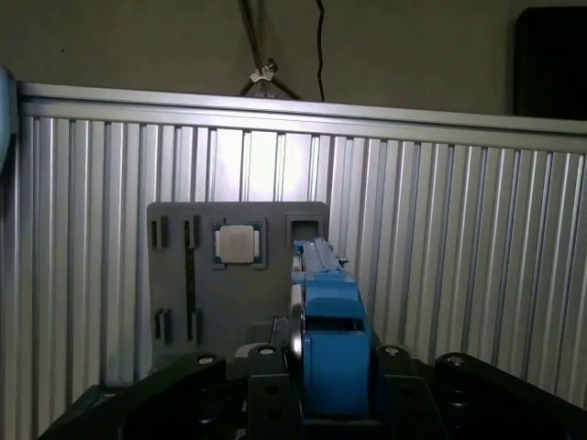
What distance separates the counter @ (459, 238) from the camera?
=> 43.4 cm.
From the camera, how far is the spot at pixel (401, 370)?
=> 10.1 cm.
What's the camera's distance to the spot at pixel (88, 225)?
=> 41.9 cm.
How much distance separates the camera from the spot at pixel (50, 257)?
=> 42.0 cm.
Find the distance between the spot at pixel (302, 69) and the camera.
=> 117.8 cm.
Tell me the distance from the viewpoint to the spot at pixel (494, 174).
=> 42.6 cm.
